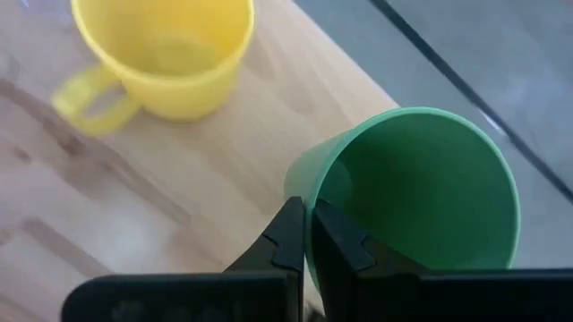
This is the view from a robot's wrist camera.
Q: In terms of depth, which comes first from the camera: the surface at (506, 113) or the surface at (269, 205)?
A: I'd say the surface at (269, 205).
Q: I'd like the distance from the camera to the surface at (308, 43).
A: Estimated at 0.266 metres.
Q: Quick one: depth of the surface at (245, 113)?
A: Around 0.243 metres.
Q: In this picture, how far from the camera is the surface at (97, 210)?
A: Around 0.332 metres.
